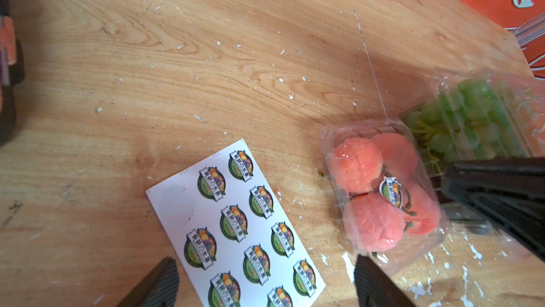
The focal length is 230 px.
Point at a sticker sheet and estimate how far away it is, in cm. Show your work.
Position in the image: (254, 275)
Edge pixels: (191, 280), (293, 226)
Size in the image = √((293 - 191)² + (280 - 226)²) = 115 px
Actual size ≈ 7.6 cm
Distance = focal length · actual size / size in the image = 230 · 7.6 / 115 = 15.2 cm
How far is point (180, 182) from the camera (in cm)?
15.0
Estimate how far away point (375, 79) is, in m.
0.276
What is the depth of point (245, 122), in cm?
18.5
